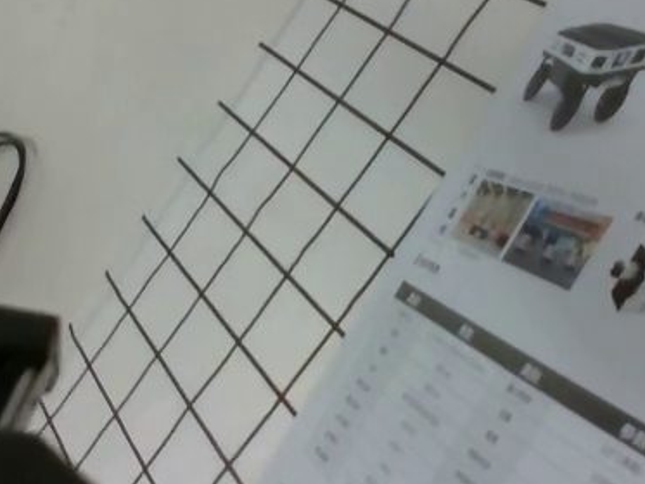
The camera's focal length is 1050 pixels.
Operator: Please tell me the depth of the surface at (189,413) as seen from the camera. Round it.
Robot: Close to 51 cm.
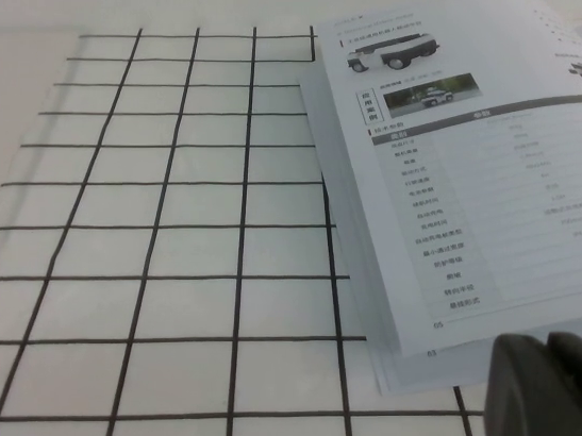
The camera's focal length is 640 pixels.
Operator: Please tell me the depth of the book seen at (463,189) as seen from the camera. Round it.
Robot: Close to 31 cm.
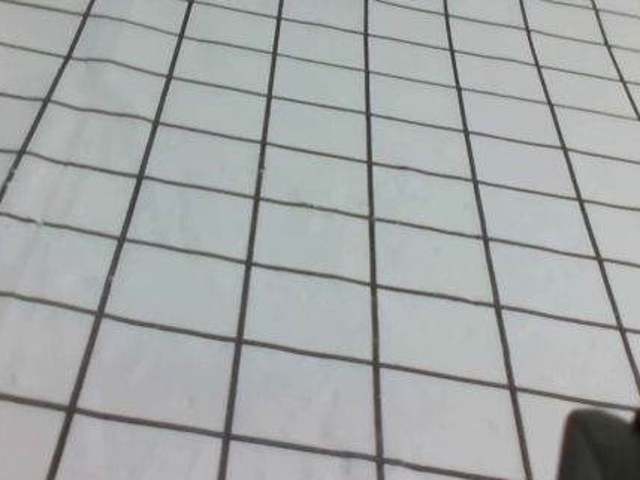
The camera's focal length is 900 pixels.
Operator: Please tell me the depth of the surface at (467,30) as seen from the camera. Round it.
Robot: Close to 53 cm.
